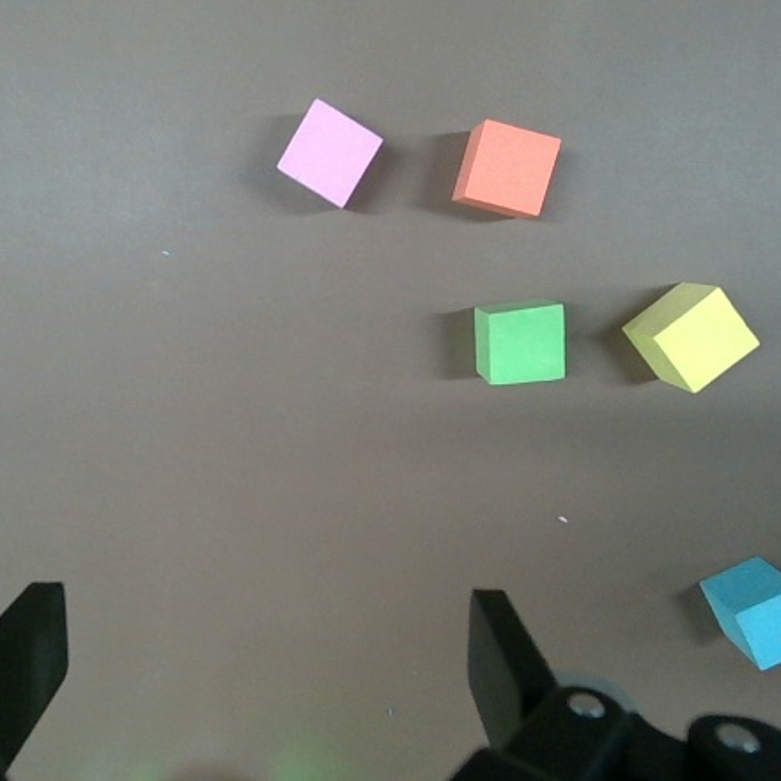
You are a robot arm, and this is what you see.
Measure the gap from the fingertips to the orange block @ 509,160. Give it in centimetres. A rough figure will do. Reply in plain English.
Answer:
Straight-line range from the fingertips to the orange block @ 509,160: 45 cm.
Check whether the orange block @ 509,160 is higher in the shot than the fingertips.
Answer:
Yes.
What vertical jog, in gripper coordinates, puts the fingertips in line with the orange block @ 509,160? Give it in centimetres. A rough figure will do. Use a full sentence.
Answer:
In the gripper's frame, the vertical correction needed to align with the orange block @ 509,160 is 18 cm up.
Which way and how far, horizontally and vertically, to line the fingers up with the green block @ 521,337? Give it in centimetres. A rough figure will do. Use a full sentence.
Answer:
Depth aside, aligning with the green block @ 521,337 needs a move of 18 cm right and 5 cm up.
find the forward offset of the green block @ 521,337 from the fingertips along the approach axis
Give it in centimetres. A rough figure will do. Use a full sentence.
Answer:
Looking down the gripper's axis, the fingertips are behind the green block @ 521,337 by 39 cm.
